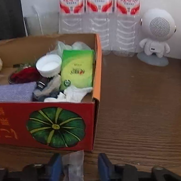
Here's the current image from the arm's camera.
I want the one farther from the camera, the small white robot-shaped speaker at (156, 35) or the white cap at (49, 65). The small white robot-shaped speaker sits farther back.
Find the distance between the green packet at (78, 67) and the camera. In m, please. Maybe 0.256 meters.
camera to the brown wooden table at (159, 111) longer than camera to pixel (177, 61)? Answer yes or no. no
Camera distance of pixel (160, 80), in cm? Estimated at 32.0 centimeters.
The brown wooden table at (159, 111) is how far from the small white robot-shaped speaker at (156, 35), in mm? Best guess: 197 millimeters.
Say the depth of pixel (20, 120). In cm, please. Its depth is about 15.3 centimeters.
